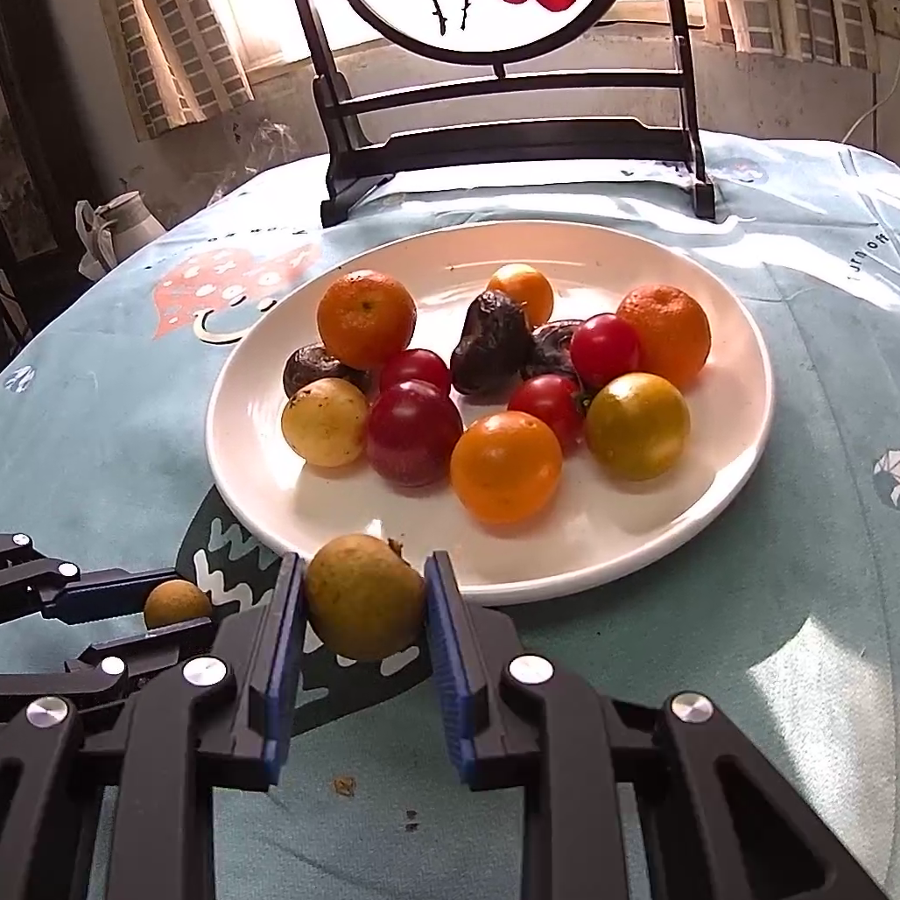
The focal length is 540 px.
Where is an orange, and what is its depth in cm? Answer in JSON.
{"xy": [505, 464], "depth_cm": 17.0}
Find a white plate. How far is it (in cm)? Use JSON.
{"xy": [597, 531], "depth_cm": 17.2}
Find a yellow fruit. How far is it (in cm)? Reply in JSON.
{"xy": [636, 420], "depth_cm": 16.6}
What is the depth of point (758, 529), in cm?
15.3
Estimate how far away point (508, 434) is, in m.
0.173
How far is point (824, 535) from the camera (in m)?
0.139
